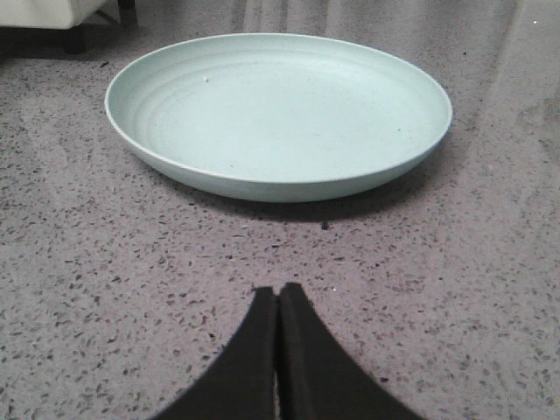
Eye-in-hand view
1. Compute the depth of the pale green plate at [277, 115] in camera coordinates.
28.2 cm.
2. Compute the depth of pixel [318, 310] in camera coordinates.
16.5 cm.
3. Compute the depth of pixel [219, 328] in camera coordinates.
15.7 cm.
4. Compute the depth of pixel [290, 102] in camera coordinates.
29.6 cm.
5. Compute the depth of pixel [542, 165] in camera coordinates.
25.1 cm.
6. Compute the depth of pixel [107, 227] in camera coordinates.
19.8 cm.
